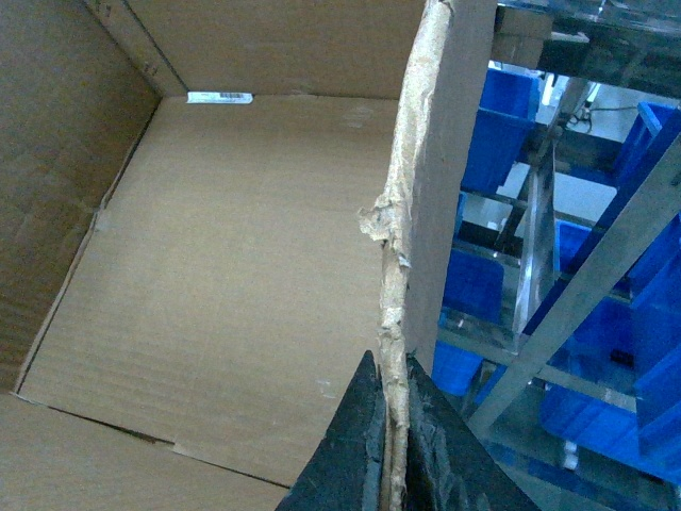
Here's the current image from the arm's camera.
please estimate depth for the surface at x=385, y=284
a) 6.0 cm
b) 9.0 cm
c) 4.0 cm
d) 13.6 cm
b
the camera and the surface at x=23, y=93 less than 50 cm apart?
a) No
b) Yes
b
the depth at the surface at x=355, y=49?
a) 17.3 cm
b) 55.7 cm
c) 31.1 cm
c
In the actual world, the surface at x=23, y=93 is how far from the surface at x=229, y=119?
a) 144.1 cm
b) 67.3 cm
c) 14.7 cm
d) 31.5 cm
c
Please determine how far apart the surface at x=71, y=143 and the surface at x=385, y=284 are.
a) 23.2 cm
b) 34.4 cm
b
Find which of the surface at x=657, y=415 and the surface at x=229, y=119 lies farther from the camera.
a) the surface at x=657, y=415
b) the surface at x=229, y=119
a
